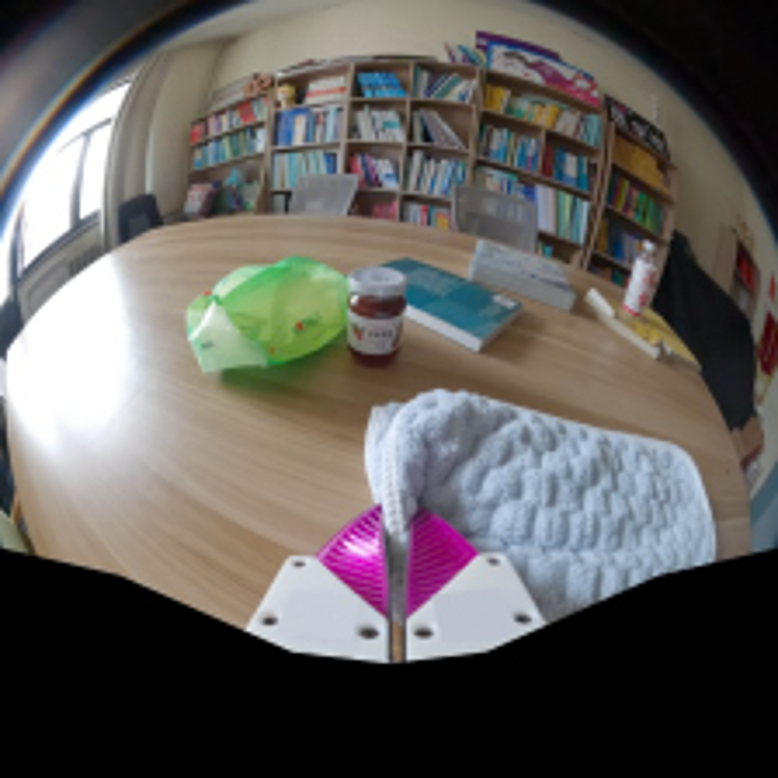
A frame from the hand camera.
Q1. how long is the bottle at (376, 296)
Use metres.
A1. 0.095 m

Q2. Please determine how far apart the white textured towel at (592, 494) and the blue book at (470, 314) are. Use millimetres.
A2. 285 mm

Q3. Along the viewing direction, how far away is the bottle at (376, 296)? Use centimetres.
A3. 27.2 cm

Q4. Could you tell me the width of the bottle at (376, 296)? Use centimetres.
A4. 5.0 cm

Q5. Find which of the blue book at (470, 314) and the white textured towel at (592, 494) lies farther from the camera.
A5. the blue book

